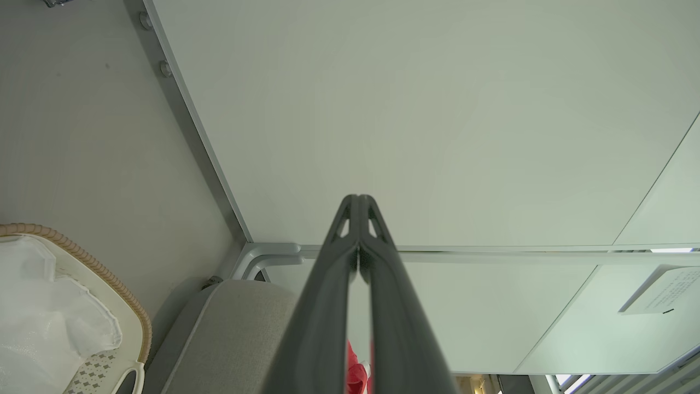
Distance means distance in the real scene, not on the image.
Going straight from the point at <538, 147> to the point at <180, 292> covers 932 mm.
The point at <93, 137> is at a depth of 458 mm.
The point at <151, 260> lies at roughly 576 mm from the camera.
The point at <180, 292> is at a depth of 659 mm.
